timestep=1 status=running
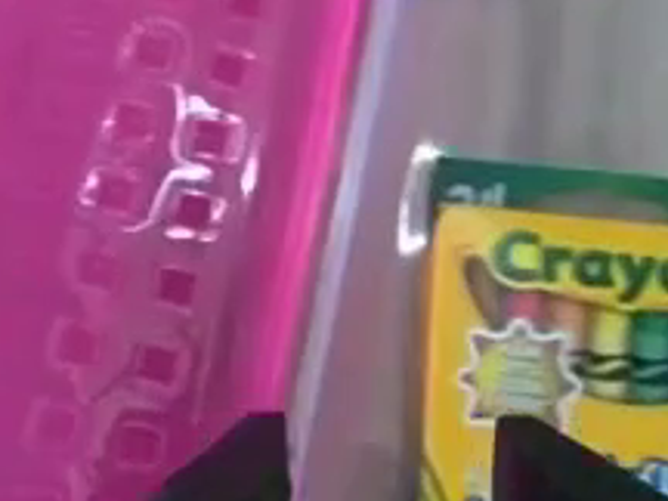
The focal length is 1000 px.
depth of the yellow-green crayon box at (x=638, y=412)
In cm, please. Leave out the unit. 17.4
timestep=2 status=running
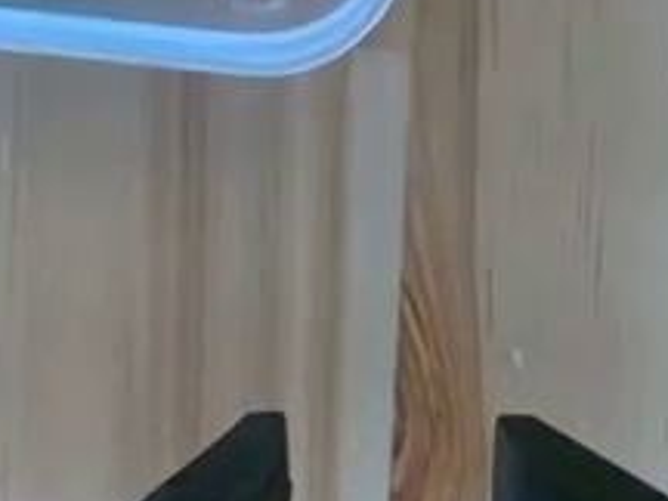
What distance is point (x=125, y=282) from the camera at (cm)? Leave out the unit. 15.2
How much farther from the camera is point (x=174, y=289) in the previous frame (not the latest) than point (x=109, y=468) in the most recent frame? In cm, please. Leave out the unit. 5.9
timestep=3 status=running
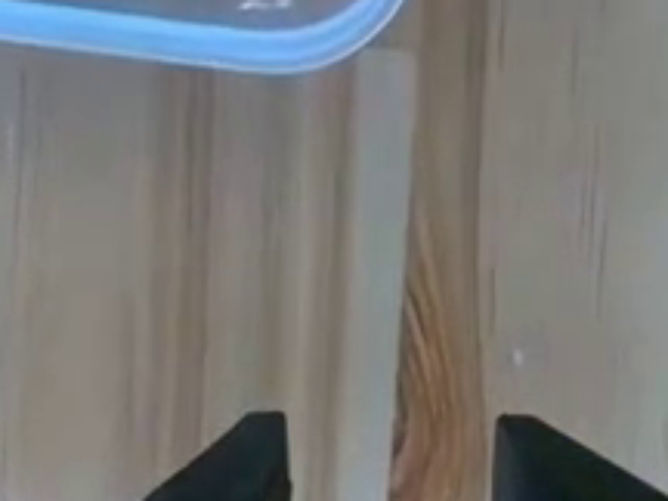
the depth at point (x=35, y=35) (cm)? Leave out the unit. 12.1
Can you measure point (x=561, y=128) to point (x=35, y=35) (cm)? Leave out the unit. 7.9
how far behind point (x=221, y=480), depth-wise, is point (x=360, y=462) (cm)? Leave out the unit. 6.9
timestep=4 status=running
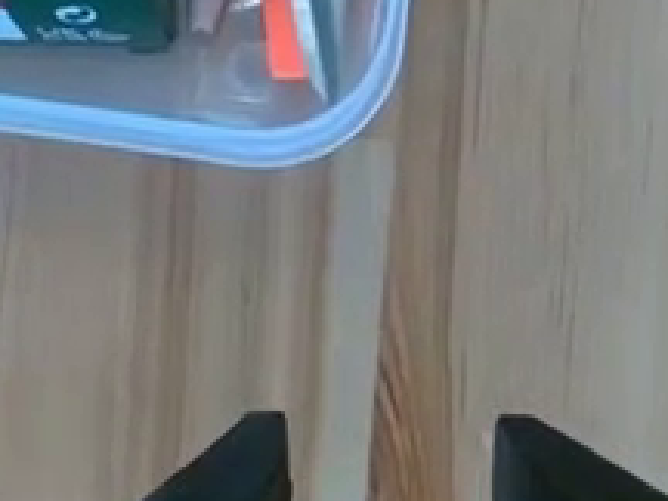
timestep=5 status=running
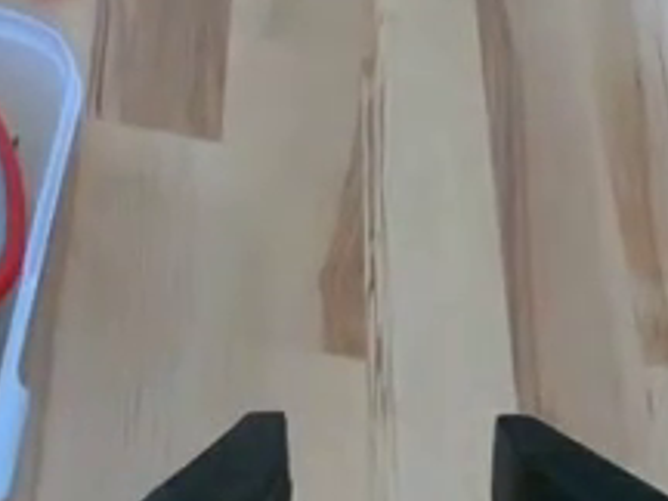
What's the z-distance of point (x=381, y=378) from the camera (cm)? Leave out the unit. 26.4
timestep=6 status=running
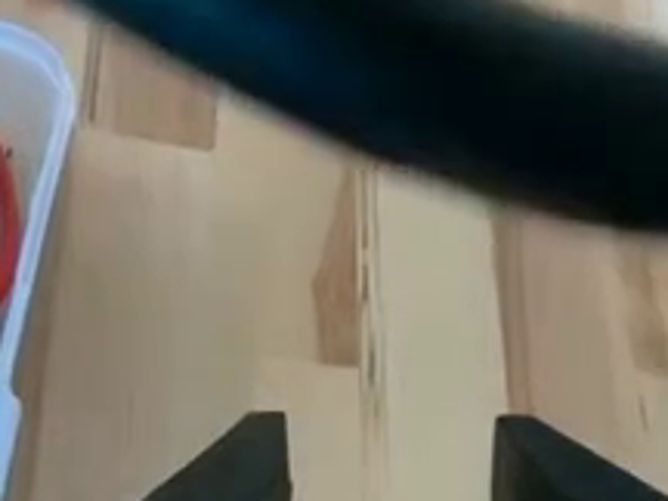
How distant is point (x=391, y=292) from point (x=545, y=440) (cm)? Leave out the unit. 18.4
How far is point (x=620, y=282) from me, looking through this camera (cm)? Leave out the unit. 31.1
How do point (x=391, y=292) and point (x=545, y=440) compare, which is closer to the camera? point (x=545, y=440)
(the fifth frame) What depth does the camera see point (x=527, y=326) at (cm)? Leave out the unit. 28.8
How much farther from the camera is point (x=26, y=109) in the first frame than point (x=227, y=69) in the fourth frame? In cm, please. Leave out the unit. 6.7
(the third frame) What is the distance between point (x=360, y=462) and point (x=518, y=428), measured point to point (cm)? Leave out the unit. 5.7
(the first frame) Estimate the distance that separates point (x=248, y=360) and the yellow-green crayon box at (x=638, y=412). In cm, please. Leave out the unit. 7.9
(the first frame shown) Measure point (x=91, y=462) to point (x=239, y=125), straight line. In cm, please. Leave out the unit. 7.8
